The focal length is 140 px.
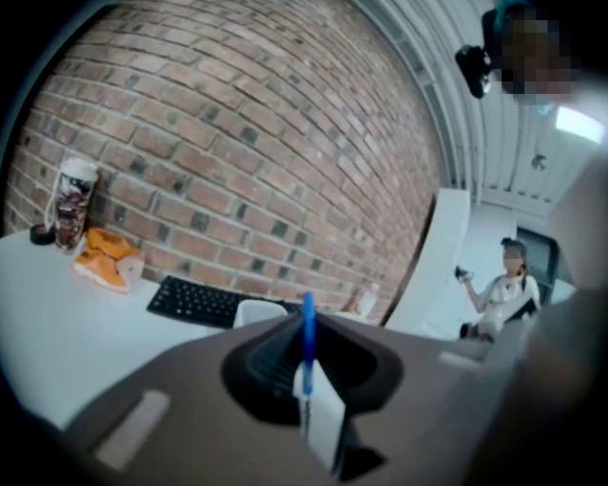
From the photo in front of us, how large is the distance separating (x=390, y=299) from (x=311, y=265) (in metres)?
0.92

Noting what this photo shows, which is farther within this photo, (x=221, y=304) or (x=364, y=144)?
(x=364, y=144)

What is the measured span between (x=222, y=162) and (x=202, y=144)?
6.2 cm

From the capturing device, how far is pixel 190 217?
0.27 m

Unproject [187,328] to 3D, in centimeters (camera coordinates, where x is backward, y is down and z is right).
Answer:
(-19.2, 15.0, -20.5)

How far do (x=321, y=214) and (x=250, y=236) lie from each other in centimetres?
22.3

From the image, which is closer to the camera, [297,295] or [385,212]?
[297,295]

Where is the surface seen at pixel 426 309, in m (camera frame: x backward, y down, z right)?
(-0.794, 0.475, 0.871)

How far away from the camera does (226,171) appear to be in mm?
283

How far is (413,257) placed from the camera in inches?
40.73

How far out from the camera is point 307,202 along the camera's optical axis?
1.338 ft

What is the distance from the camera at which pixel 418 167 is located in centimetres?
73.6

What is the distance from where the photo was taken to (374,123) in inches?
18.00

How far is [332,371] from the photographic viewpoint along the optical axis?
0.07 metres

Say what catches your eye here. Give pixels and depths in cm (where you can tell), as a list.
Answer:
- container [259, 312]: 24.8 cm
- person [498, 293]
- scissors [309, 333]

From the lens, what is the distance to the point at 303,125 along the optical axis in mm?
334

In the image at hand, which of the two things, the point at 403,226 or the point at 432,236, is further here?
the point at 432,236

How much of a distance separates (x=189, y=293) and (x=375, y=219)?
0.69 metres
